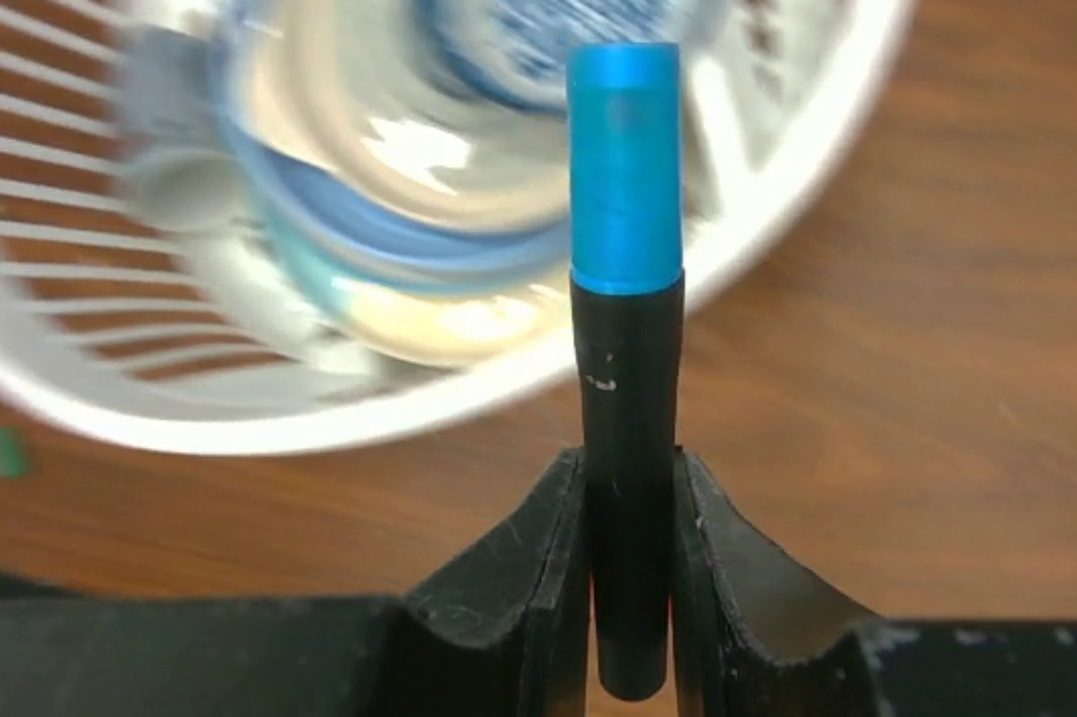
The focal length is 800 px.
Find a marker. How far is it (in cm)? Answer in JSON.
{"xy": [625, 85], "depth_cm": 8.8}
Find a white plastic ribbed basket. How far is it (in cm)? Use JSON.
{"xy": [112, 330], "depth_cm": 33.7}
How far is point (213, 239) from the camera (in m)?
0.43
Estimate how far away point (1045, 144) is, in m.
0.36
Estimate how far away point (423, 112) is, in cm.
34.9
